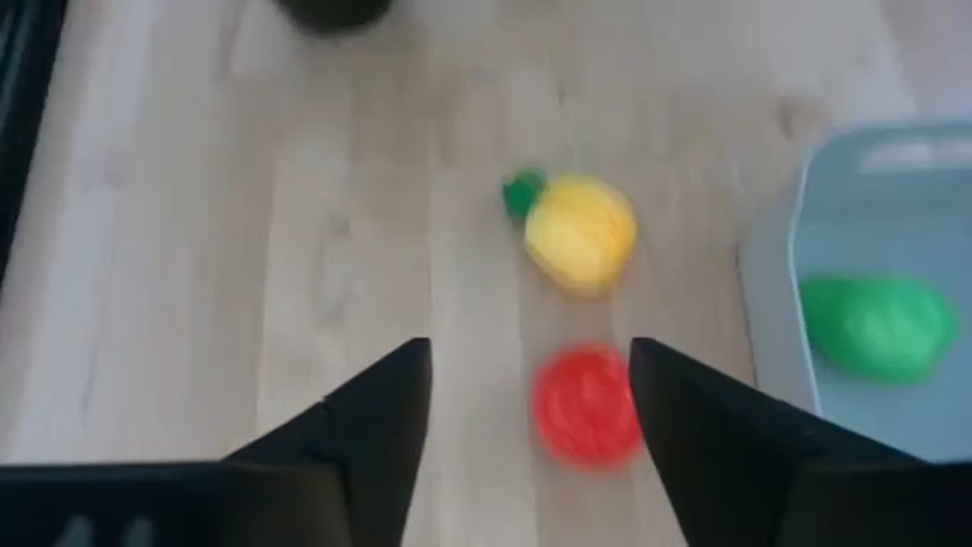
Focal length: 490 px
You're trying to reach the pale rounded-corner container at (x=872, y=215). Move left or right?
Right
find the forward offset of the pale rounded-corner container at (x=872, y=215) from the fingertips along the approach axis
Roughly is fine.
16 centimeters
